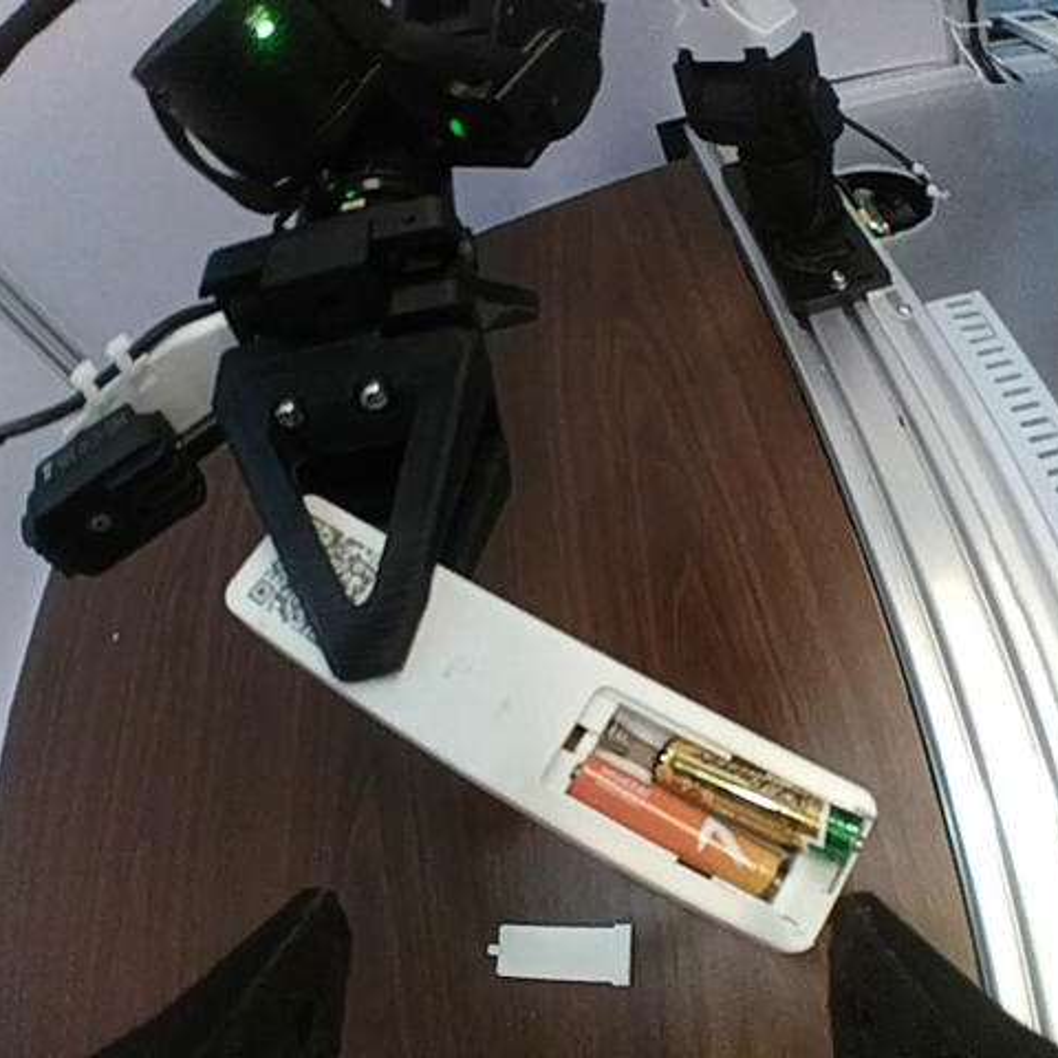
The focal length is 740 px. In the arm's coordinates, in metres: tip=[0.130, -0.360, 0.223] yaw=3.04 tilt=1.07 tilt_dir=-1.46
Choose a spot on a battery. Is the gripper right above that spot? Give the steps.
Battery: pixel (660, 816)
Spot straight below the gripper: (775, 969)
Offset right in the picture ~ 0.002 m
Offset up in the picture ~ 0.025 m
Picture right, in the arm's axes = (cos(yaw), sin(yaw)) = (cos(3.04), sin(3.04)) = (-0.995, 0.101)
Picture up, in the arm's axes = (-sin(yaw), cos(yaw)) = (-0.101, -0.995)
Move = offset right * picture right + offset up * picture up = 0.002 * (-0.995, 0.101) + 0.025 * (-0.101, -0.995) = (-0.005, -0.025) m
Target = tip + move = (0.130, -0.360) + (-0.005, -0.025) = (0.125, -0.385) m
Length of the move = sqrt((-0.005)**2 + (-0.025)**2) = 0.025 m
Lined up (within 0.02 m)? 0.025 >= 0.02, so no
